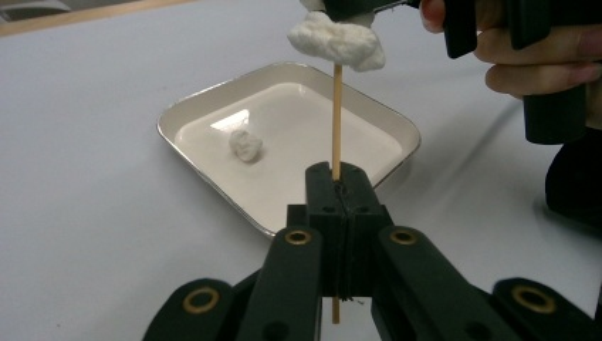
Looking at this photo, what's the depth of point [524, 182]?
23.0 centimetres
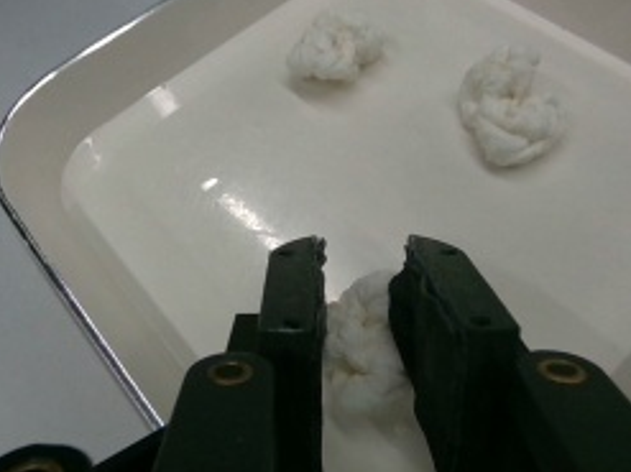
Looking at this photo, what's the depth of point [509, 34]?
15.4 centimetres
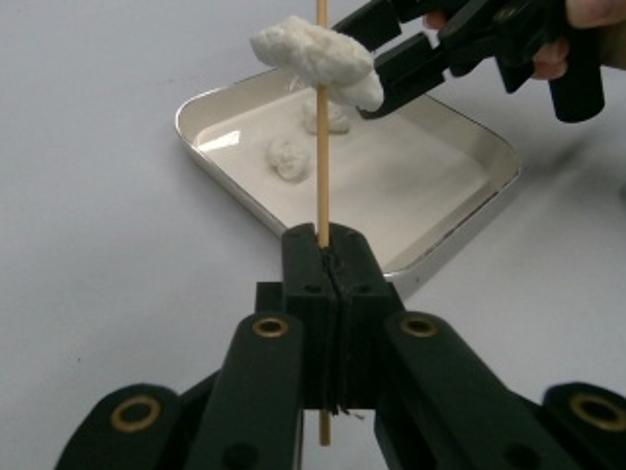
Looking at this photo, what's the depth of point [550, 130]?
30.8 centimetres
